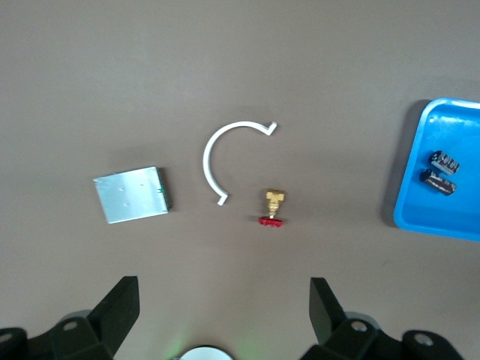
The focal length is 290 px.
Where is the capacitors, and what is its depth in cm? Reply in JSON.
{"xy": [445, 162], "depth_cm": 55.5}
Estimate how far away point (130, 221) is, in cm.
63.9
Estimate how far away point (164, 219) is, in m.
0.635
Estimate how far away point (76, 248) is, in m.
0.658
